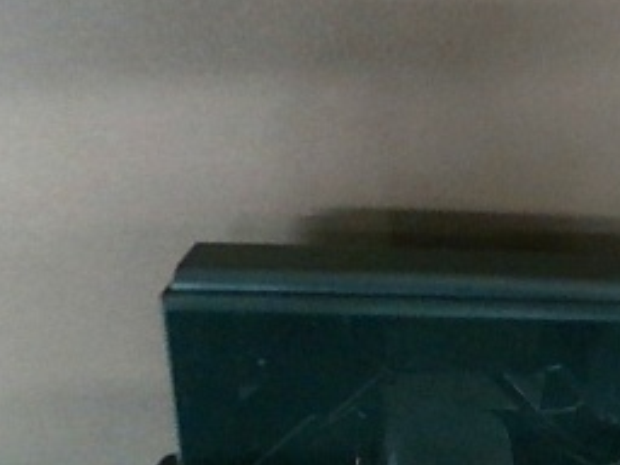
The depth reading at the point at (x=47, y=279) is seven inches.
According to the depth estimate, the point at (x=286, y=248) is five inches from the camera.
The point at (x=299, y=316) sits five inches from the camera.
